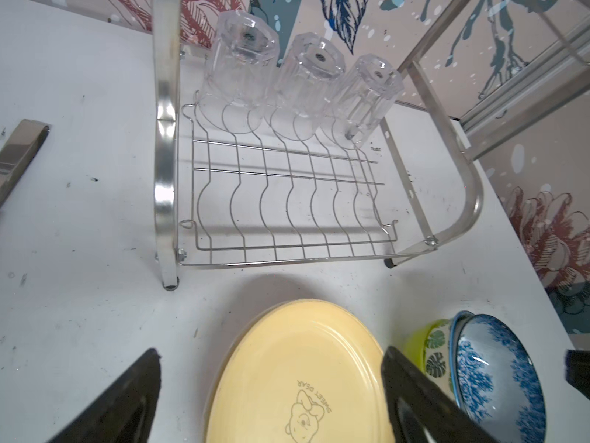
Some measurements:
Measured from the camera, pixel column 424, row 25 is 20 inches away.
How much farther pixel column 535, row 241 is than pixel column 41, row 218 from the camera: 16 inches.
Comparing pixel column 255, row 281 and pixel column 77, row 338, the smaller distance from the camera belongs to pixel column 77, row 338.
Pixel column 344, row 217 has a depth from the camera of 15 inches.
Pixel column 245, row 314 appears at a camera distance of 11 inches.
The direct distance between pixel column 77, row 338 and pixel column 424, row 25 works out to 28 inches.
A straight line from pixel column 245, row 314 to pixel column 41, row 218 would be 9 inches long.
